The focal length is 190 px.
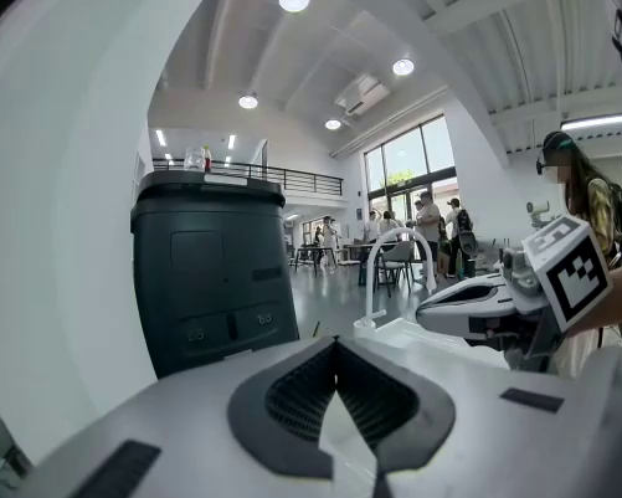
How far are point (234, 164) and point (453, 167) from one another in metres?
6.227

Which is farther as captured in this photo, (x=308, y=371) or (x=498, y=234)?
(x=498, y=234)

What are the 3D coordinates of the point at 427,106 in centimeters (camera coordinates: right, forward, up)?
(306.7, 373.8, 390.8)

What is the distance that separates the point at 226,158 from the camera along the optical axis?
5.355 meters

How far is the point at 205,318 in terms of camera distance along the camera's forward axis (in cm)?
52.2

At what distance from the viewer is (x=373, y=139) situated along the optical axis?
5.494 m

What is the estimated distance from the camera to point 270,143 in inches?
213.67

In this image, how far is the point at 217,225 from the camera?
0.562 meters

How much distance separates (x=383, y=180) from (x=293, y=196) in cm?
310.8

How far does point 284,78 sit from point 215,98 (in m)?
1.981

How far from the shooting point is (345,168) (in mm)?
6726

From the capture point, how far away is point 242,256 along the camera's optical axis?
1.994ft

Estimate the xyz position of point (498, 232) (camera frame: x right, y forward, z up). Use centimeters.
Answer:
(404.4, 292.1, 34.7)

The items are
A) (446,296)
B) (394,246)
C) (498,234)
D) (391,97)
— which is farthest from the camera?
(391,97)

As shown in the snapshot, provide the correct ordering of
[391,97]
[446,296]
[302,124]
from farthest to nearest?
[302,124]
[391,97]
[446,296]

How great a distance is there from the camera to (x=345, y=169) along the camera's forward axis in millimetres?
6731

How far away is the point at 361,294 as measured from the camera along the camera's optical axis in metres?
2.767

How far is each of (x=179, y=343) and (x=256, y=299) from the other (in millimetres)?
279

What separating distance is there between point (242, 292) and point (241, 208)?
0.280 m

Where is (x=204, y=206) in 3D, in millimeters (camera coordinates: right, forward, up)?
(-330, 537, 128)

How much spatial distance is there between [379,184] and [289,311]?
253.42 inches

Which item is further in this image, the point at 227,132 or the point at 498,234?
the point at 227,132

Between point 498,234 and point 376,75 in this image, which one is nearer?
point 498,234
